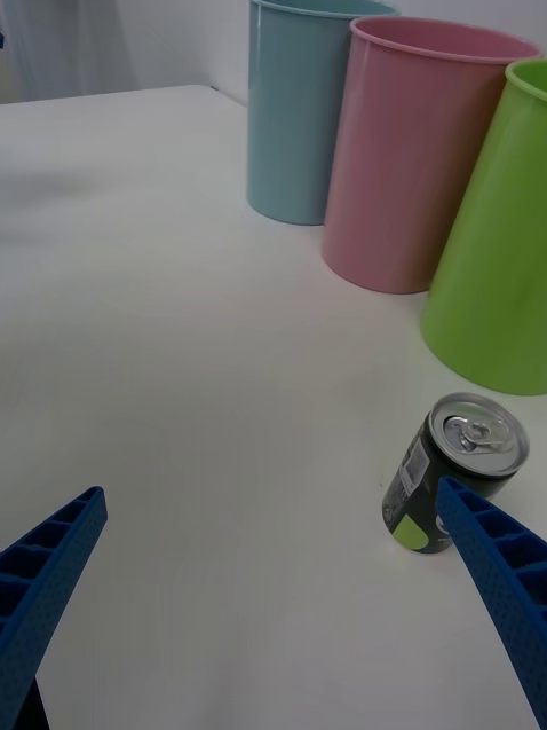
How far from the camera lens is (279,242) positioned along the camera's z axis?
0.550m

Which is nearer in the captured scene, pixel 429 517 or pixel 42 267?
pixel 429 517

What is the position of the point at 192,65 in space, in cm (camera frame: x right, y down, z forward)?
(-18.2, -67.5, 100.6)

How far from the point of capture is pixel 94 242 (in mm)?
520

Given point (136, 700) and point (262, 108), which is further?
point (262, 108)

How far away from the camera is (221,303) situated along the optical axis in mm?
459

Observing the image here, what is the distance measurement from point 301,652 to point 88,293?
37.1 centimetres

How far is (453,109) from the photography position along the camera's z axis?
0.360 metres

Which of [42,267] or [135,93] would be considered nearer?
[42,267]

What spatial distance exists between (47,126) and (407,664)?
89.9 centimetres

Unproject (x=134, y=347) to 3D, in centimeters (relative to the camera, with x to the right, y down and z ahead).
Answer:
(-12.6, -1.5, 40.5)

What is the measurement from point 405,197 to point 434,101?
82mm

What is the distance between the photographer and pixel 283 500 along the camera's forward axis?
12.27 inches

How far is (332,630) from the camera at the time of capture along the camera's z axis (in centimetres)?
25.6

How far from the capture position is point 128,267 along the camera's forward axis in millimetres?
491

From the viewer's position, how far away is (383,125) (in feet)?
1.272

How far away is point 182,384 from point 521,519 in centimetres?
27.5
